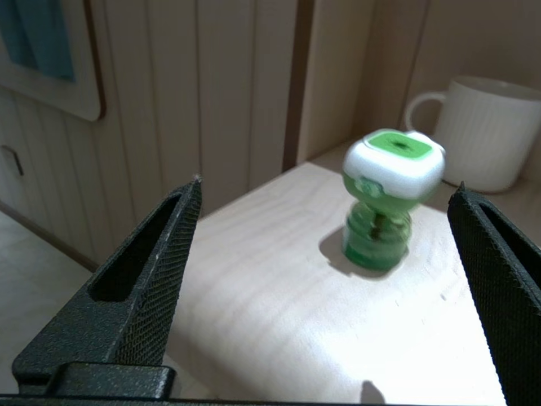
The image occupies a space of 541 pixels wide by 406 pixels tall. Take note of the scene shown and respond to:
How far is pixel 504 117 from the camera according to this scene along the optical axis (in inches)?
12.40

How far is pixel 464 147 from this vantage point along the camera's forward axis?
1.126 ft

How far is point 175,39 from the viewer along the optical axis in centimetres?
67.3

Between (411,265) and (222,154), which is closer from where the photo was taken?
(411,265)

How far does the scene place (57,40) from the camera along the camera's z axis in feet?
2.767

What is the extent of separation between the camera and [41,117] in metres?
1.079

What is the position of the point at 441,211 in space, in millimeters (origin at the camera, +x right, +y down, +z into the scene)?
(154, 7, 320)

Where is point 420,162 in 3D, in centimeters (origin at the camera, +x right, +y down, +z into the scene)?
(8.6, -2.3, 20.4)

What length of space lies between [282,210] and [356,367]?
5.67 inches

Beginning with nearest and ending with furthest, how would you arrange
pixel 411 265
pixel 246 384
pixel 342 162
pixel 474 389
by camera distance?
pixel 474 389 → pixel 246 384 → pixel 411 265 → pixel 342 162

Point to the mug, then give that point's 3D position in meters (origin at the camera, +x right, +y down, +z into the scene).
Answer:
[489,132], at (0.203, -0.065, 0.325)

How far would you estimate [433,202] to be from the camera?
334 millimetres

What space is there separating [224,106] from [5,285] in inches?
41.81

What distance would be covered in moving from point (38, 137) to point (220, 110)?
0.762 m

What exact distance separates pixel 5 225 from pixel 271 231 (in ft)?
5.302

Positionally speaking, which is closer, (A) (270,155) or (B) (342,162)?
(B) (342,162)

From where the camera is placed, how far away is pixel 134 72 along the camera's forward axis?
77.4cm

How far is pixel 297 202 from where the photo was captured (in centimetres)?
31.4
